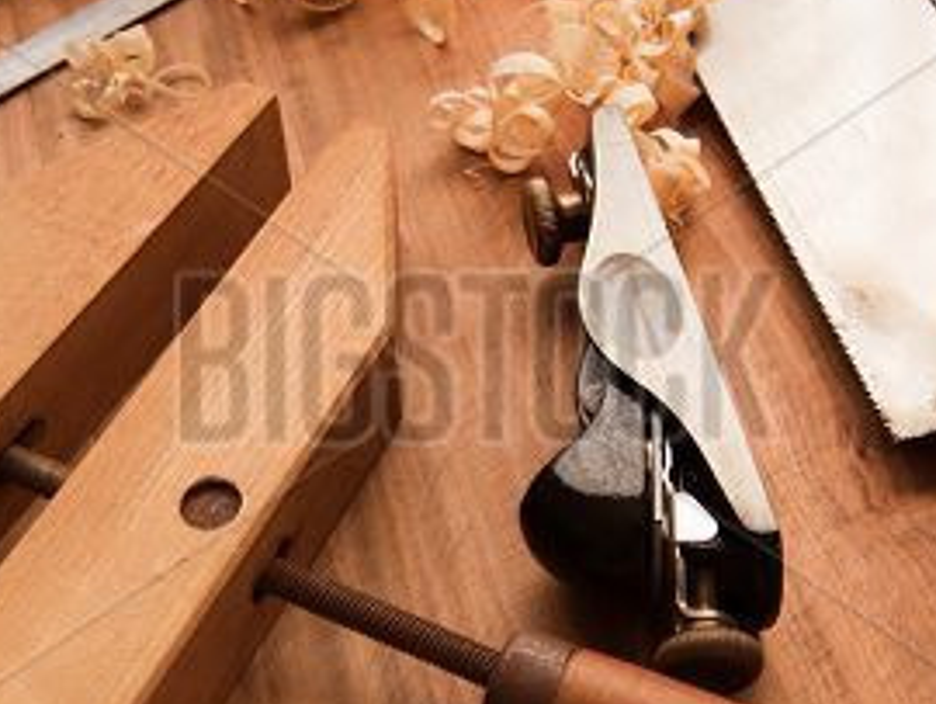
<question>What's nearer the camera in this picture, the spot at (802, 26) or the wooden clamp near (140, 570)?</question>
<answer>The wooden clamp near (140, 570) is closest.</answer>
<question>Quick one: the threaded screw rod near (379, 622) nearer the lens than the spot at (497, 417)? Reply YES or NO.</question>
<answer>YES</answer>
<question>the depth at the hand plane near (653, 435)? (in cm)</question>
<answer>50.9 centimeters.</answer>
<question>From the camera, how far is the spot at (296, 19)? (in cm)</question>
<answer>The camera is 67.4 centimeters from the spot at (296, 19).</answer>
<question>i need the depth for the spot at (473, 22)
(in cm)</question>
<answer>About 66.7 centimeters.</answer>
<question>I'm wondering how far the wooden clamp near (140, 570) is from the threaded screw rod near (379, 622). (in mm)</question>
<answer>That's roughly 49 millimeters.</answer>
